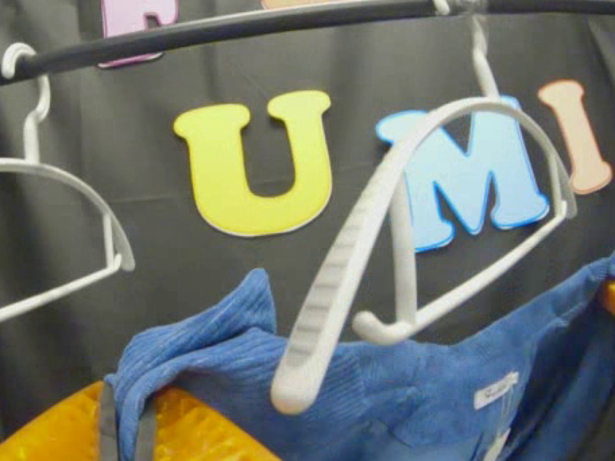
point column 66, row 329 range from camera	745 mm
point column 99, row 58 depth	227 mm
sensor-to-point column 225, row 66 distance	849 mm
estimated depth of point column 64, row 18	800 mm
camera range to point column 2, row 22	763 mm
